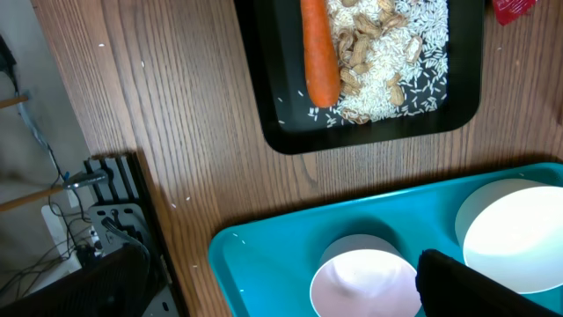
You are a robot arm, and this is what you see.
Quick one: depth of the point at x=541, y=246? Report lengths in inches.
11.7 in.
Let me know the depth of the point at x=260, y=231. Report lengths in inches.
13.6 in.
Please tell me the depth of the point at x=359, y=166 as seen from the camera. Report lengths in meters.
0.309 m.
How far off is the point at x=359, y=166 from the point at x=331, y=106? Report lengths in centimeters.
7.4 cm.
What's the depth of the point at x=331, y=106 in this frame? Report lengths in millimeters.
286 mm.
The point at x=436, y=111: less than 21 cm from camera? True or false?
False.
